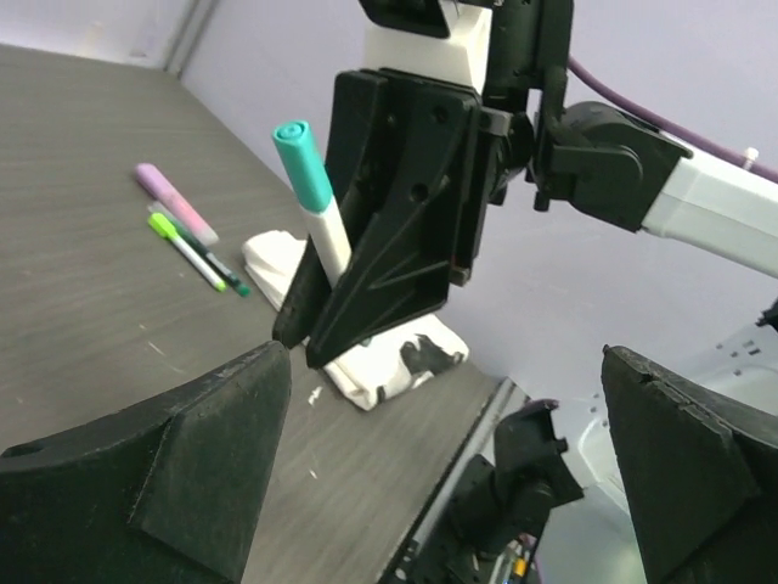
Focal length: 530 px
Query: Side of the small teal pen cap with respect to the end effector: left or right?
Result: Left
Query: Tell me how much farther the gripper must advance to line up with the small teal pen cap.
Result: Roughly 6.1 cm
